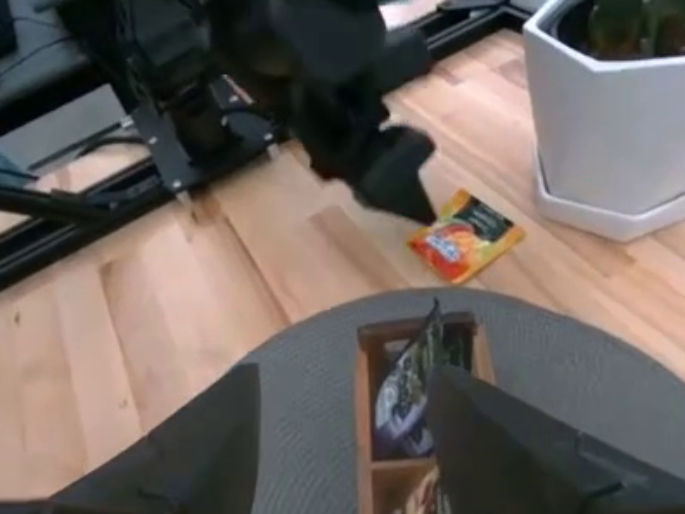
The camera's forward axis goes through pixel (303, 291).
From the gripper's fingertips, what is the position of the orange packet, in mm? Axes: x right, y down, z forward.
130, -65, 339
